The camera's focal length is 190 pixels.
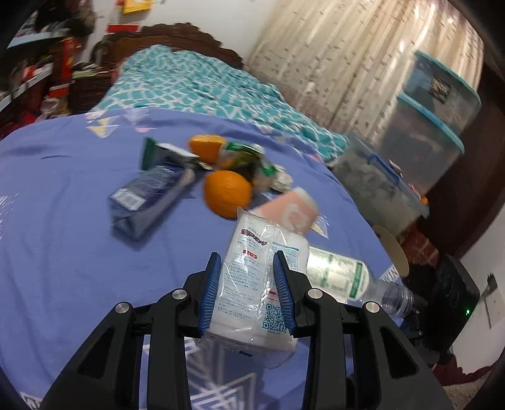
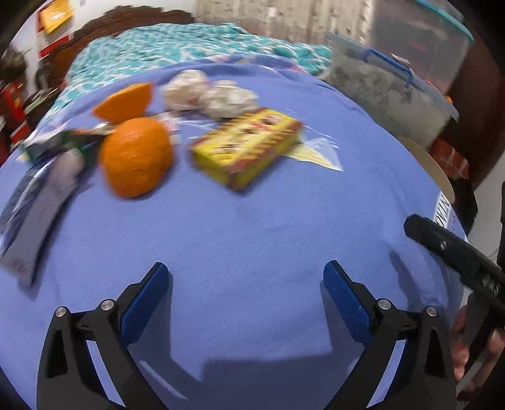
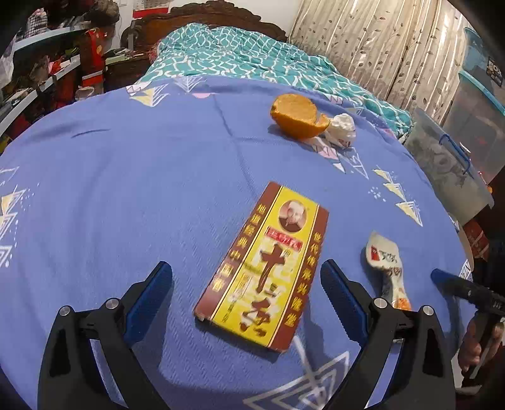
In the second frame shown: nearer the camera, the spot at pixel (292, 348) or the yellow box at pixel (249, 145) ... The spot at pixel (292, 348)
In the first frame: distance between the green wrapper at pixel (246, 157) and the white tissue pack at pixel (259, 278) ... 23.6 centimeters
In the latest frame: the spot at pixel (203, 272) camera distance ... 13.0 centimeters
